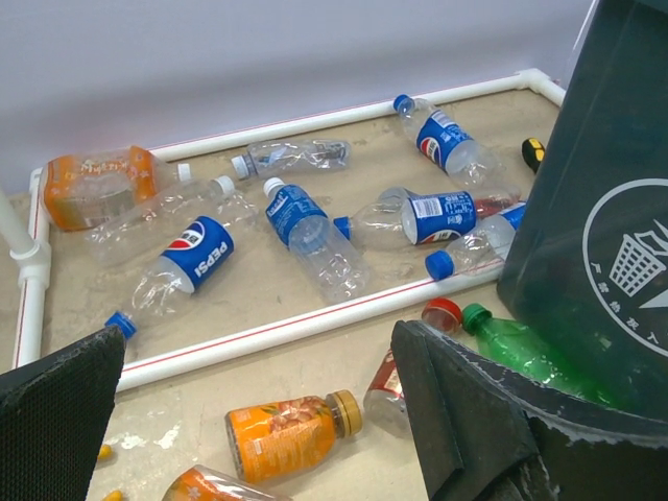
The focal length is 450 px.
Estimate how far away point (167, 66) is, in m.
0.64
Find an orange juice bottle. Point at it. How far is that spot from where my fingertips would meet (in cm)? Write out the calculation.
Where the fingertips would meet: at (267, 327), depth ≈ 14.8 cm
Orange juice bottle: at (285, 432), depth ≈ 37.4 cm
Ahead = object depth - fingertip depth = 37.4 - 14.8 = 22.6 cm
Right of the fingertips ≈ 0.4 cm
Down from the fingertips ≈ 12.5 cm
Straight-line distance = √(ahead² + right² + down²) = √(22.6² + 0.4² + 12.5²) = 25.8 cm
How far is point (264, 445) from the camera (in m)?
0.37
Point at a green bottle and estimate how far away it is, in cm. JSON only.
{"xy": [513, 344], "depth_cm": 43.6}
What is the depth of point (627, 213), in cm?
32.0
